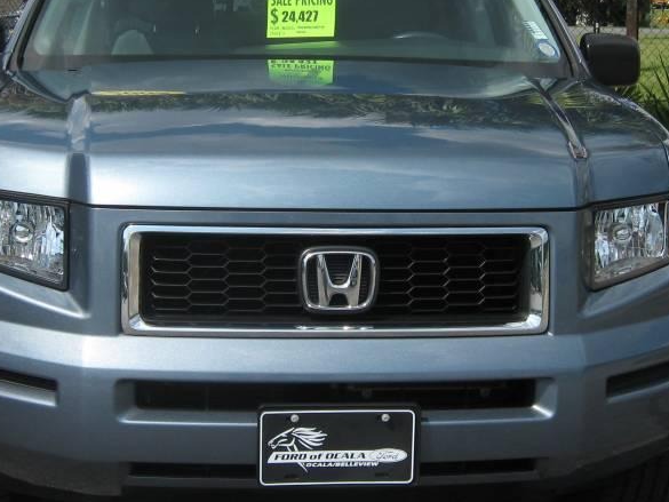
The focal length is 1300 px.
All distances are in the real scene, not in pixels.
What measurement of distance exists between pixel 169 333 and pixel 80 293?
0.72ft

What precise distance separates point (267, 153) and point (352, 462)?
0.71 meters

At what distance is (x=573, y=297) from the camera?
9.65 feet

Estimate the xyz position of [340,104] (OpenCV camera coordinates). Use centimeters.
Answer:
(1, -37, 332)

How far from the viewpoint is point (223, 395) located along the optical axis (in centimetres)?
284

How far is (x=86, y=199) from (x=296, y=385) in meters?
0.62

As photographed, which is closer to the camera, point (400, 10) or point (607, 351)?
point (607, 351)

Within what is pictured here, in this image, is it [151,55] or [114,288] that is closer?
[114,288]

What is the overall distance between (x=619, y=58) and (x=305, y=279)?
1874mm

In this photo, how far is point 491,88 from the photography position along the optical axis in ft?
12.0

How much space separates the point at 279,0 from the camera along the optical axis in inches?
167

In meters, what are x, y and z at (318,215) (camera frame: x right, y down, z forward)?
(-0.04, -0.08, 2.84)

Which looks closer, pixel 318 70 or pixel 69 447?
pixel 69 447

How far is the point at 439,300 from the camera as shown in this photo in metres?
2.95

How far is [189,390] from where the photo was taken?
9.28 ft

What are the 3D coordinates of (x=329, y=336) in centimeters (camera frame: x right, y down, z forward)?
(-1, 19, 286)

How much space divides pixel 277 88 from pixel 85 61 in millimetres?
802

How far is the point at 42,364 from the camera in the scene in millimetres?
2823

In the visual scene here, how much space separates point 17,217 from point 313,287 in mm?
714

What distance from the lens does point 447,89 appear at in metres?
3.61

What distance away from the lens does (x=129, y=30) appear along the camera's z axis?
13.6 feet
